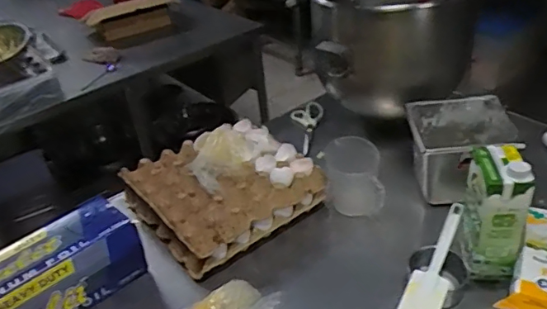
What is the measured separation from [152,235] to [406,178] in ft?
1.69

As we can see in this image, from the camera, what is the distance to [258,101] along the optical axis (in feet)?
7.02

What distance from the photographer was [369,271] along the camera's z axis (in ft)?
2.82

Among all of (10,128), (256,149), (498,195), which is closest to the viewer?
(498,195)

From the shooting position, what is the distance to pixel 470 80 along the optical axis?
2422 mm

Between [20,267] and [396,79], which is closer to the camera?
[20,267]

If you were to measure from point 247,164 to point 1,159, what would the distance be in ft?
3.68

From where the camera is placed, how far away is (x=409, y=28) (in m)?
0.99

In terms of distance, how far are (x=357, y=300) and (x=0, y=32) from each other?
1.21 metres

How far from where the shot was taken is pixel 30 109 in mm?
1403

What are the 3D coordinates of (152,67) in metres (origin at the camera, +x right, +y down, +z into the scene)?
(-0.379, -0.272, 1.577)

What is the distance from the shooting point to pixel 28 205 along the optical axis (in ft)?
5.84

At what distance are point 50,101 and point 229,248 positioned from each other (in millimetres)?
835

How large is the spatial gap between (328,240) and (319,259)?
1.70 inches

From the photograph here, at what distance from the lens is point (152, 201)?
858 mm

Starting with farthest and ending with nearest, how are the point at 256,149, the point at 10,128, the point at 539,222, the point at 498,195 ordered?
the point at 10,128, the point at 256,149, the point at 539,222, the point at 498,195

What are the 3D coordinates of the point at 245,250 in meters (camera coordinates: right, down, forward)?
(-0.048, 0.163, 0.859)

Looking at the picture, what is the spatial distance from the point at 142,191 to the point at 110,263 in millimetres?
148

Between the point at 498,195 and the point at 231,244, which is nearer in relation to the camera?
the point at 498,195

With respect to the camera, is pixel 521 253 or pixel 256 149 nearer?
pixel 521 253

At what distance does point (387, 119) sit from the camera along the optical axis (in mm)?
1092

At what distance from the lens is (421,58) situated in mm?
1009

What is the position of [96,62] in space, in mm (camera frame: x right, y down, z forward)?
(-553, -288, 1581)
